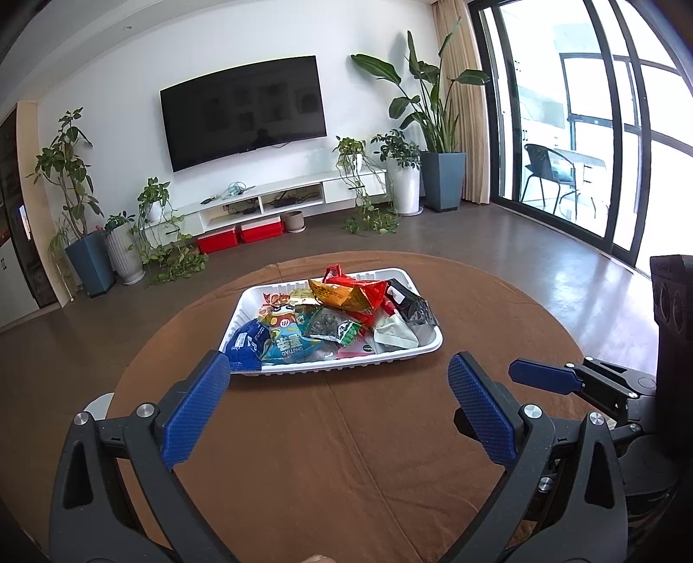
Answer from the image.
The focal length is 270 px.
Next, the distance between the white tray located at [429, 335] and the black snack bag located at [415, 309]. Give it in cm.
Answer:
4.5
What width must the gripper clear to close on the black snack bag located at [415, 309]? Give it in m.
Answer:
0.039
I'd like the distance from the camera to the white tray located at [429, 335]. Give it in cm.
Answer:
34.8
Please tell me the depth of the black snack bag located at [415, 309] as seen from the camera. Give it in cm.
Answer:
37.5
